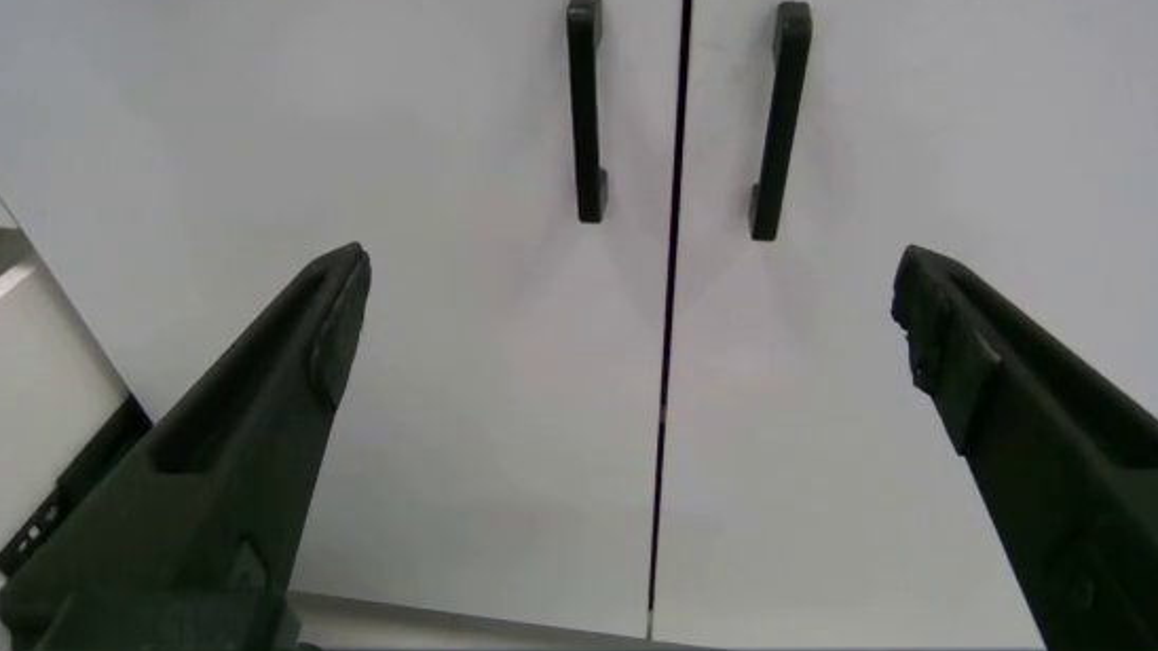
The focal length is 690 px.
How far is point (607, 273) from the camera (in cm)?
36.8
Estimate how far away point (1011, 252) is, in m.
0.33
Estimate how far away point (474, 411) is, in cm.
45.5
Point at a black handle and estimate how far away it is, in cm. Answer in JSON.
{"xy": [791, 15], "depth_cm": 26.3}
